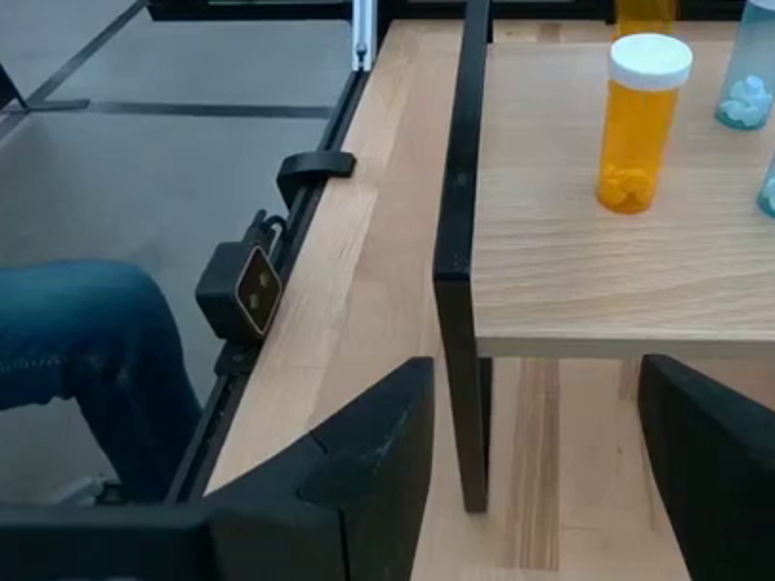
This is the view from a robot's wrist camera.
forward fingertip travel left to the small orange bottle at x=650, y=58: 115 mm
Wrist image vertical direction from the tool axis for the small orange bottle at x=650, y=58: up
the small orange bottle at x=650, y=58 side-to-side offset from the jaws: right: 45 mm
